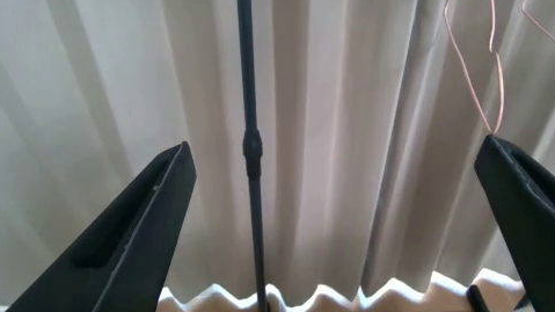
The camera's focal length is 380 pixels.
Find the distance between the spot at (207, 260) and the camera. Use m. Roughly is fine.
Roughly 1.2 m.

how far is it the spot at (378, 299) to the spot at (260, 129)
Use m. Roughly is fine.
Looks like 0.8 m.

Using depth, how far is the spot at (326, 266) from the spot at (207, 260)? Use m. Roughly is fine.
Around 0.4 m, point to point.

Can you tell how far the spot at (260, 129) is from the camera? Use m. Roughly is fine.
Its depth is about 0.9 m.

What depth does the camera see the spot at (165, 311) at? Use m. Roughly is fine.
The depth is 1.4 m.

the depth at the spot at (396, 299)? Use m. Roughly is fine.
Somewhere near 1.3 m.

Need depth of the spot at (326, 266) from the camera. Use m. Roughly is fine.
The camera is 1.3 m from the spot at (326, 266).

